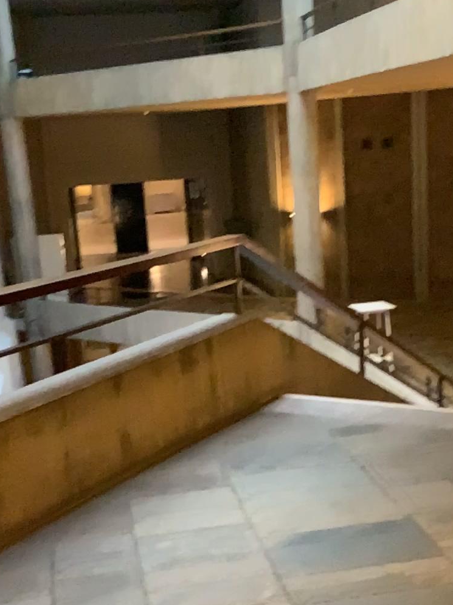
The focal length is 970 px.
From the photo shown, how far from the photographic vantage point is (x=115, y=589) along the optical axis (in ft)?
10.6

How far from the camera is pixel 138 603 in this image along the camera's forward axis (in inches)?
123

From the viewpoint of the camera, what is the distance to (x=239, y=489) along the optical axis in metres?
4.10

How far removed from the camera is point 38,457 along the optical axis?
392 cm

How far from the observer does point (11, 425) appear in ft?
12.5

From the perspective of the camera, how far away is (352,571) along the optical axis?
326 centimetres

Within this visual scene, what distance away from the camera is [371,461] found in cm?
434

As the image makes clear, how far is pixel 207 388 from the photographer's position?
4.93 meters
